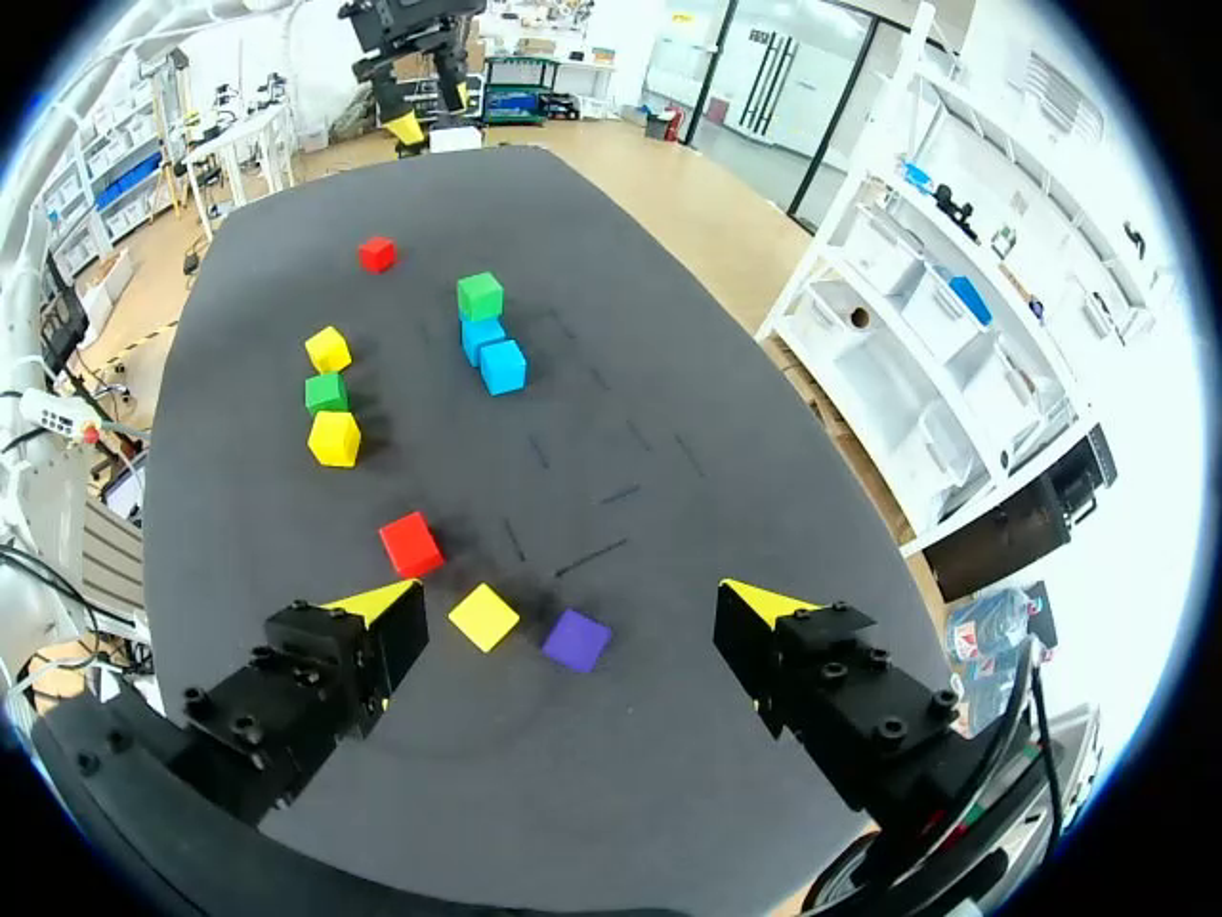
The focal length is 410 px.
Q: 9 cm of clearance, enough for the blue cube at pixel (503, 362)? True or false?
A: true
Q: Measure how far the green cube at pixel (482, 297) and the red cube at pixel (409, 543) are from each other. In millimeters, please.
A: around 203 mm
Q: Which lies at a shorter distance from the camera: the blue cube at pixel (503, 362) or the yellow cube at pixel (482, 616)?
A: the yellow cube
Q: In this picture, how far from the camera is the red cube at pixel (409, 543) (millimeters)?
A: around 225 mm
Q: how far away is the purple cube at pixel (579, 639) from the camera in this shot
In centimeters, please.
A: around 21.5 cm
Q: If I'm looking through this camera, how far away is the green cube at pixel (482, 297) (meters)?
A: around 0.311 m
